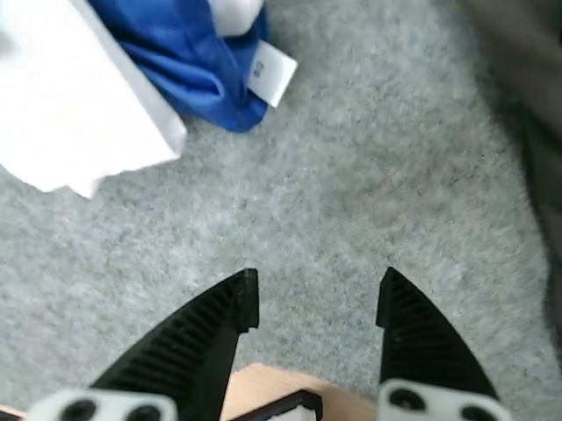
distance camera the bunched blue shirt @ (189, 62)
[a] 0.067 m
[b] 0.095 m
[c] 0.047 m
b
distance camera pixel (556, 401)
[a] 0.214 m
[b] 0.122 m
a
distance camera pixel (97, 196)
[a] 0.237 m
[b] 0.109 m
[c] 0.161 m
c
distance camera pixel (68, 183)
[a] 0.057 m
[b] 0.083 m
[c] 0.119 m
c
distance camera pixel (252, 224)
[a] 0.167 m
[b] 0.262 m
a
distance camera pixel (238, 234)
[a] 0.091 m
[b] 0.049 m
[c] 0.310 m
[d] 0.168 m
d
